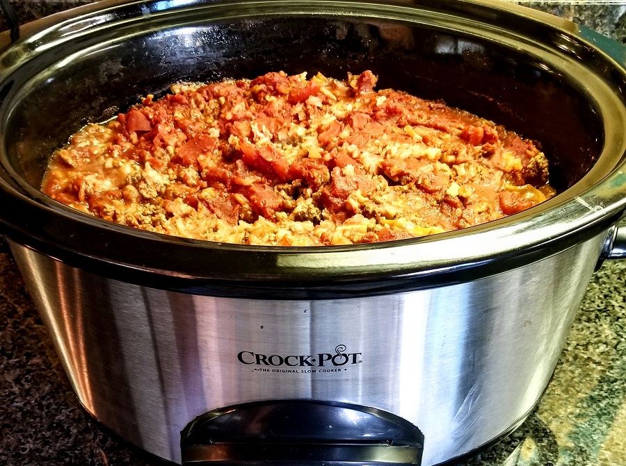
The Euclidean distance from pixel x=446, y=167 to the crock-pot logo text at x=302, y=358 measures twenty-three centimetres.
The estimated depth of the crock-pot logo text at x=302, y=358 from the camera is forty-three centimetres.
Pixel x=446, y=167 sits sixty centimetres from the camera.
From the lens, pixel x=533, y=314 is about forty-five centimetres away.
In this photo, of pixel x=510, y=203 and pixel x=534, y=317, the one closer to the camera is pixel x=534, y=317.
